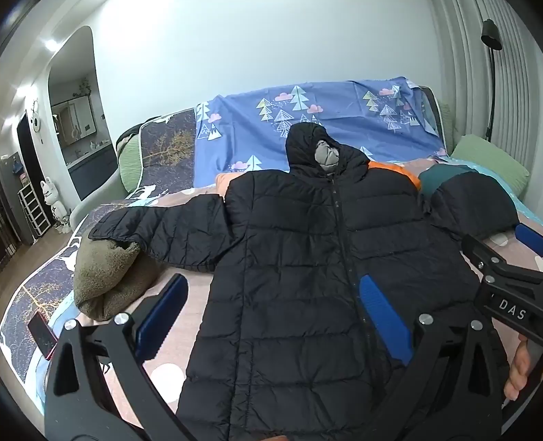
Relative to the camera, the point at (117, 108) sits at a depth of 118.3cm.
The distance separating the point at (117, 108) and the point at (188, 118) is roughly 81.5cm.
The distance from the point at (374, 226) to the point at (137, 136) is 144.9cm.
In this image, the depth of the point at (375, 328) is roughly 23.8cm.
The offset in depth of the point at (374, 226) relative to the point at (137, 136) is -73.7cm.
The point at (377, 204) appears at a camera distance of 40.5cm.
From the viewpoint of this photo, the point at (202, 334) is 27.6cm away.
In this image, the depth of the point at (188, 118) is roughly 108.4cm.
